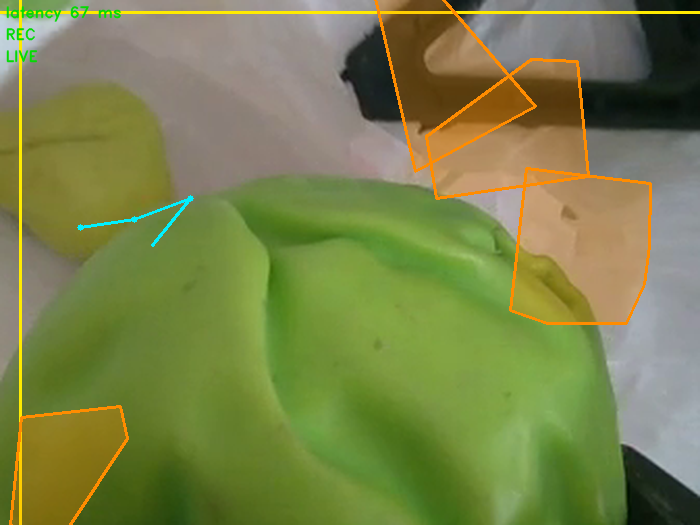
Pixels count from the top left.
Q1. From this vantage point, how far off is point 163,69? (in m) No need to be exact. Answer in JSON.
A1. {"value_m": 0.37}

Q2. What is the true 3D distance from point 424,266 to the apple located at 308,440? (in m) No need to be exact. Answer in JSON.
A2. {"value_m": 0.02}

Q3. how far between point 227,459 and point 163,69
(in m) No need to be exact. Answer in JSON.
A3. {"value_m": 0.33}

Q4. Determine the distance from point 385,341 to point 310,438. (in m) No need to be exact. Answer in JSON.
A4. {"value_m": 0.01}

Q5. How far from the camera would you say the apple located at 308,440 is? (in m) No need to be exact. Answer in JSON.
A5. {"value_m": 0.07}

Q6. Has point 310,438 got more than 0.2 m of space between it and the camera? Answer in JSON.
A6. {"value": false}

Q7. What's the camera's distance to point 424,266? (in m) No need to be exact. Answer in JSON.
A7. {"value_m": 0.08}

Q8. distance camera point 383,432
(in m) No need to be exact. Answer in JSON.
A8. {"value_m": 0.07}

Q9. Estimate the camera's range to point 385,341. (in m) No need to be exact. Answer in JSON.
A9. {"value_m": 0.07}

